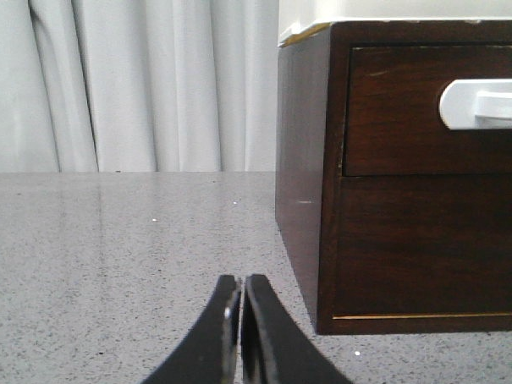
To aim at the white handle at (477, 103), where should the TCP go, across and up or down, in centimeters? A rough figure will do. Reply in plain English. Just 15 centimetres to the right and 3 centimetres up.
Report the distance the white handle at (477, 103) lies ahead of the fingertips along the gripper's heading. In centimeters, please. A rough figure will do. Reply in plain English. 16 centimetres more.
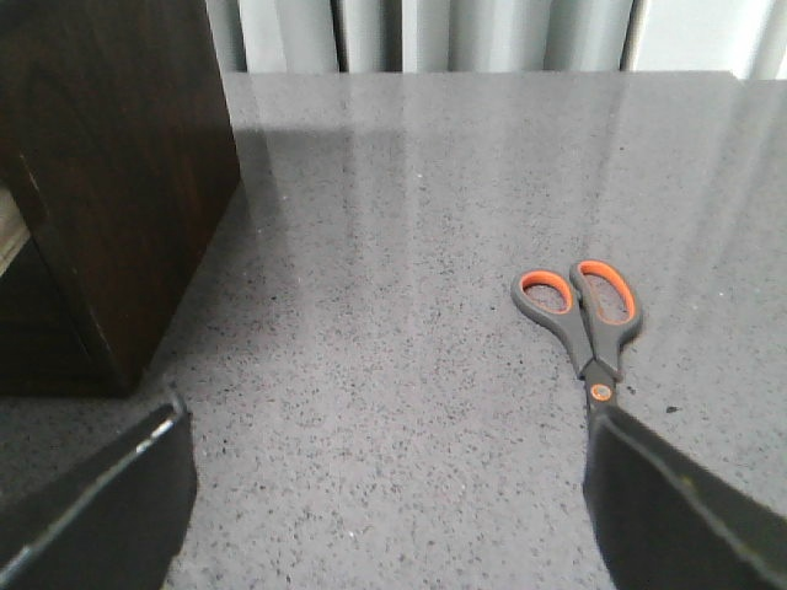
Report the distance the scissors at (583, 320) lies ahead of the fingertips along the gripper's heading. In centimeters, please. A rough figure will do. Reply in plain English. 24 centimetres more.
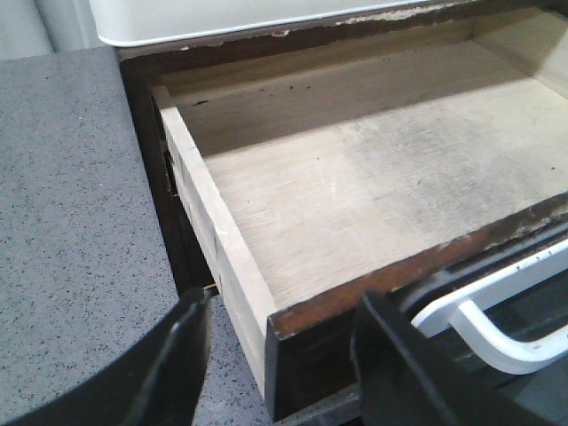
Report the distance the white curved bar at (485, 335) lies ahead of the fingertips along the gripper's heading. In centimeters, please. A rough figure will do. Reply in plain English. 2 centimetres more.
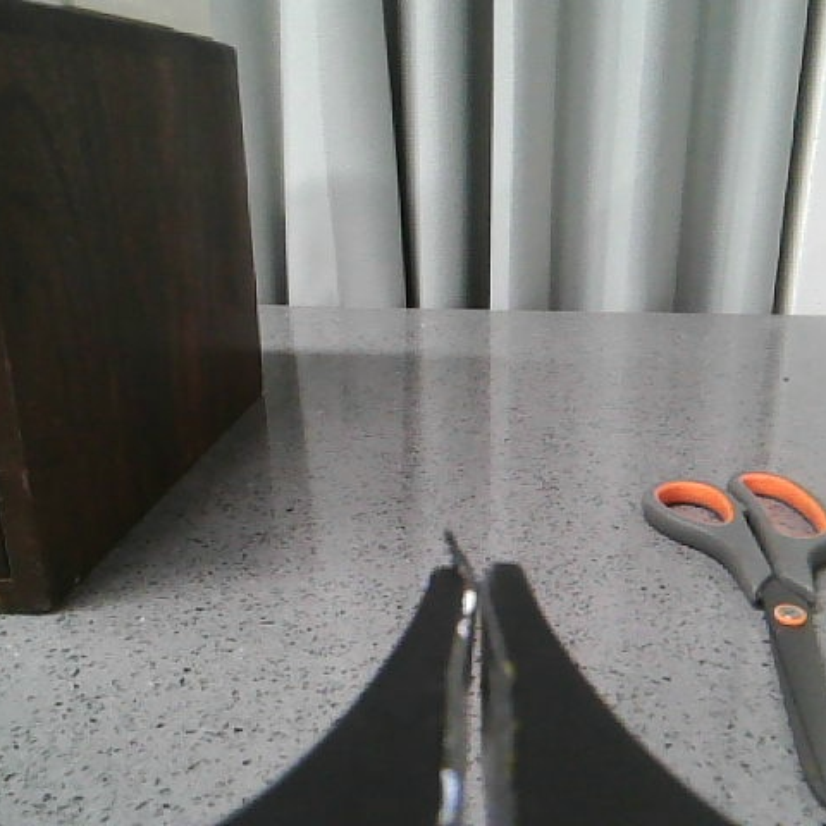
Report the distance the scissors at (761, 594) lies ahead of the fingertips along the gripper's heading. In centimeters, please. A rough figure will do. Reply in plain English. 16 centimetres more.
